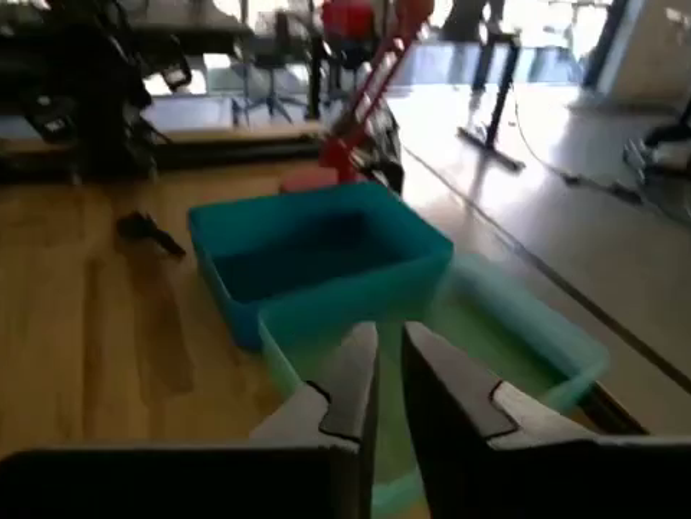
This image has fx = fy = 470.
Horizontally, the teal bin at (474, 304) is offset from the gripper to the right.
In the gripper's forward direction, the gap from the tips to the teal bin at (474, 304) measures 0.38 m.
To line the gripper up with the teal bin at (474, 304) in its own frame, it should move 0.13 m to the right and 0.18 m down.
